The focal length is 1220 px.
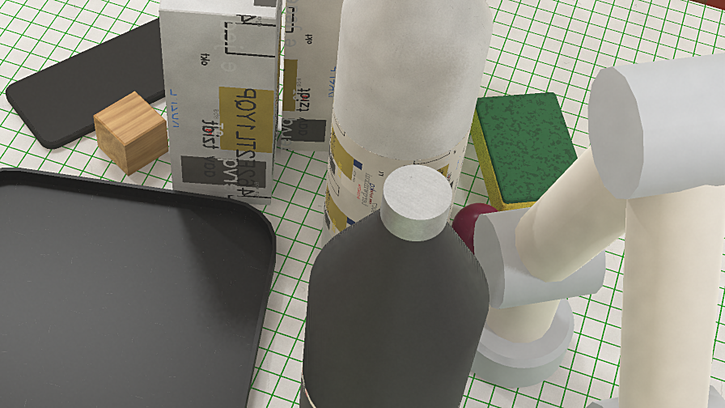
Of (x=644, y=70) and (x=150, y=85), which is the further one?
(x=150, y=85)

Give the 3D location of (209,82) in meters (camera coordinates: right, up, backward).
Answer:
(-0.100, 0.080, -0.795)

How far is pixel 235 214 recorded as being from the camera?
0.891m

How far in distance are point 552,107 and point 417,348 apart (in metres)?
0.420

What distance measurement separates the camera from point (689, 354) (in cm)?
59.8

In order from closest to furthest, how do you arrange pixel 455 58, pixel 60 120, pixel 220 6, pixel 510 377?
pixel 455 58 → pixel 220 6 → pixel 510 377 → pixel 60 120

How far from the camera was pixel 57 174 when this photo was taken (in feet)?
2.907

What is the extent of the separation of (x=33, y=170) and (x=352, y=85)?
0.296 metres

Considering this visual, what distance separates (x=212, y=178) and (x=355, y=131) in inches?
6.99

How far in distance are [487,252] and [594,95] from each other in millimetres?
216

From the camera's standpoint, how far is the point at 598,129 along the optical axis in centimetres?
56.0

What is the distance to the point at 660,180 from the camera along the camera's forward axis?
1.726ft

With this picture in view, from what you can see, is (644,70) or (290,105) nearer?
(644,70)

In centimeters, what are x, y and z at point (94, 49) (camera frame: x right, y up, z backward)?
(-21.4, 12.3, -97.0)

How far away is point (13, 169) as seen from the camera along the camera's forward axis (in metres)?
0.886

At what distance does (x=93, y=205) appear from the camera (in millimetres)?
886

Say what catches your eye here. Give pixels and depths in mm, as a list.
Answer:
- bottle [395,304]: 548 mm
- sponge [520,146]: 909 mm
- block [131,133]: 884 mm
- phone [89,85]: 947 mm

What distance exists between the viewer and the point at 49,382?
79.8 cm
